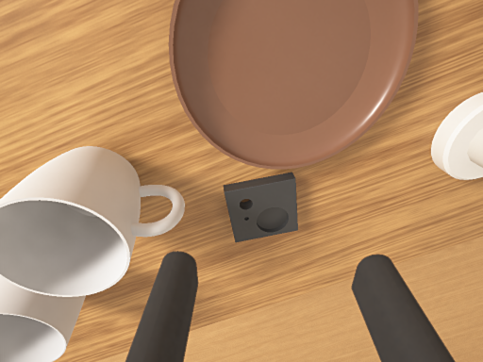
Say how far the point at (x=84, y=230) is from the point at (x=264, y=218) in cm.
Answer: 17.8cm.
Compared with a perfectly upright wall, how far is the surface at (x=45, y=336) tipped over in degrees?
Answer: 1°.
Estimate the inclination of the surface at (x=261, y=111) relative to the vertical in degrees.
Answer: 90°.
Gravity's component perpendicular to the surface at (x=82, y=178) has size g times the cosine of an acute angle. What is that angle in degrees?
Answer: 87°.
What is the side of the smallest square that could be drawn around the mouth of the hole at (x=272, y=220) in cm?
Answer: 3.5cm.
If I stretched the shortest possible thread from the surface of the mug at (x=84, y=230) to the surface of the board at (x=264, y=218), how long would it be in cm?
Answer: 4.5cm.
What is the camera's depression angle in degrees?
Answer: 57°.
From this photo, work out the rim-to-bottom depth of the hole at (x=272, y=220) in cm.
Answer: 0.6cm.
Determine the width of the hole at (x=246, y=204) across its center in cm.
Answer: 1.4cm.
